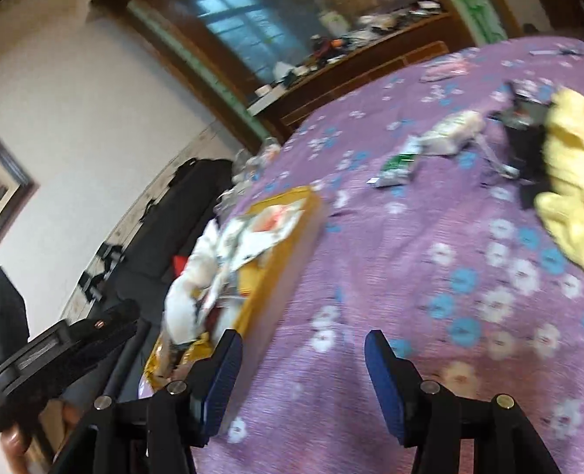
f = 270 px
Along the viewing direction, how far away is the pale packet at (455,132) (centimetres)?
Roughly 22.7 cm.
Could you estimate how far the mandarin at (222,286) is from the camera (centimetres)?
This photo doesn't show any mandarin.
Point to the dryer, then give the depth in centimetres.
I don't see any dryer in this image.
